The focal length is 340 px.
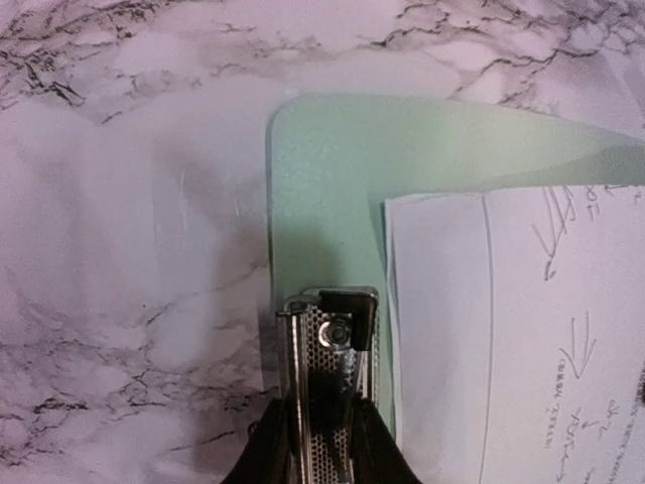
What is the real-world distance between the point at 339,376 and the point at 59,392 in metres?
0.102

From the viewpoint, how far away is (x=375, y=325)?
9.2 cm

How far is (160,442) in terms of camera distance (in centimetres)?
9.5

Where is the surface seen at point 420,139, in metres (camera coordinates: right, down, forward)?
(0.032, -0.031, 0.104)

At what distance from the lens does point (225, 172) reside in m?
0.099

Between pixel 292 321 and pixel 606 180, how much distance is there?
0.140m

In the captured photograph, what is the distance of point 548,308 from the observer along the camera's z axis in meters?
0.106

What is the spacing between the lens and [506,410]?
0.104 metres

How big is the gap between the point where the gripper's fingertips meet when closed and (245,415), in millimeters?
25

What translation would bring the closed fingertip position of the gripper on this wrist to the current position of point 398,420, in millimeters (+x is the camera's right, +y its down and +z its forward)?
(26, 8, 8)

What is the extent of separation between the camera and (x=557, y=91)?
0.110m

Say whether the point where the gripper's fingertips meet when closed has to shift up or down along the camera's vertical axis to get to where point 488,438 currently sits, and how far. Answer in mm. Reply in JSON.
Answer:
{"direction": "down", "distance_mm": 23}

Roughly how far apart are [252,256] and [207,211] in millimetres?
19

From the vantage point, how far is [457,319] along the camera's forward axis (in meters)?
0.103

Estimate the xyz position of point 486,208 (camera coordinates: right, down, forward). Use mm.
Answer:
(55, -10, 105)

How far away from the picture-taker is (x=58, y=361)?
92 mm

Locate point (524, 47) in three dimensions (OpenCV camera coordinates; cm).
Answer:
(8.5, -7.8, 11.0)

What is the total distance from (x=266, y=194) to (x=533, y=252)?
0.307ft

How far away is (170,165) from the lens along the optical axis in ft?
0.320

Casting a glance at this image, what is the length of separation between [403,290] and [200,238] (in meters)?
0.063

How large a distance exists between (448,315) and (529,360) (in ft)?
0.137

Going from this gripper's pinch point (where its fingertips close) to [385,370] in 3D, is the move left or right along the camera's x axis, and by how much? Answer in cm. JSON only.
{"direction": "right", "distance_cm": 2.0}
